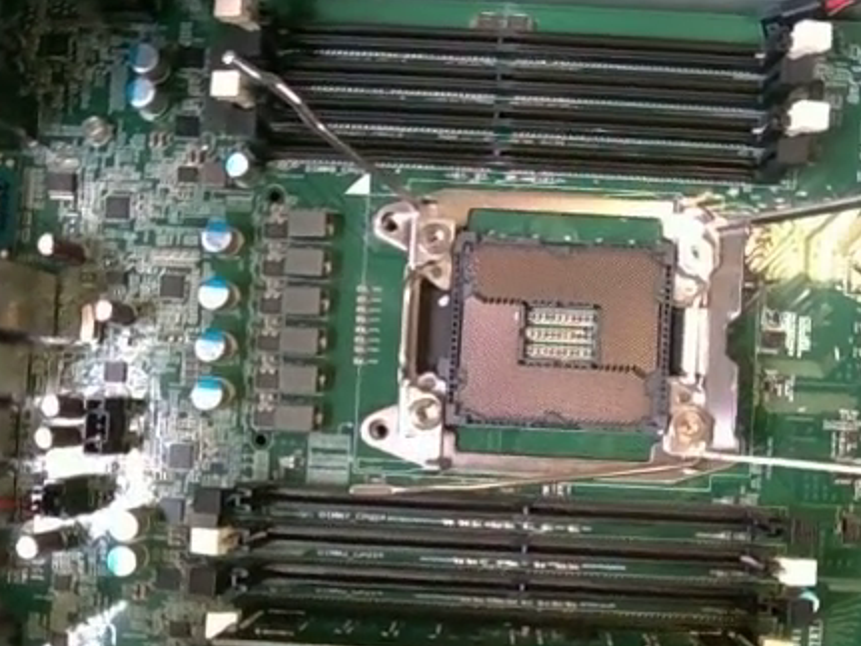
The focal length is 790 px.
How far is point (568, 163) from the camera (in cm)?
20.9
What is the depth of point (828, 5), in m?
0.20
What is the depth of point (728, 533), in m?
0.21
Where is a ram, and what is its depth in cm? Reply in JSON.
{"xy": [460, 629], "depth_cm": 20.7}
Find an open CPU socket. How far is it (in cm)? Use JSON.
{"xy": [560, 335], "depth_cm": 21.3}
